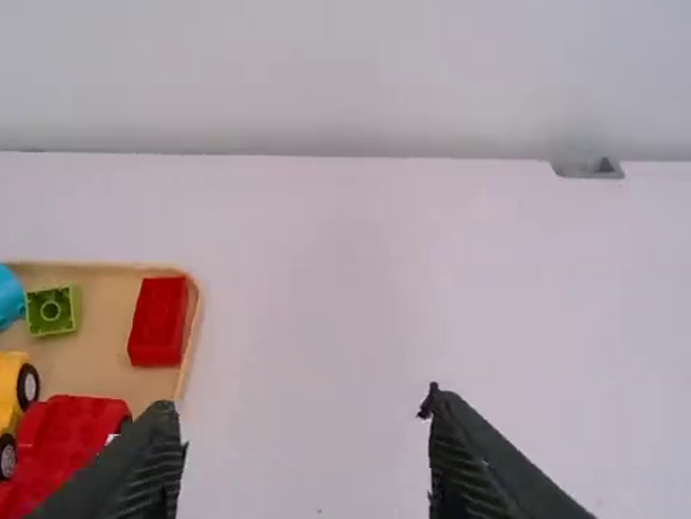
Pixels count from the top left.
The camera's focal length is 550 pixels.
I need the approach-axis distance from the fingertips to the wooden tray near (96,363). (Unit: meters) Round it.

Approx. 0.23 m

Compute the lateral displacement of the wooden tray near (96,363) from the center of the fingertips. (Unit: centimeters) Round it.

Left by 14 cm

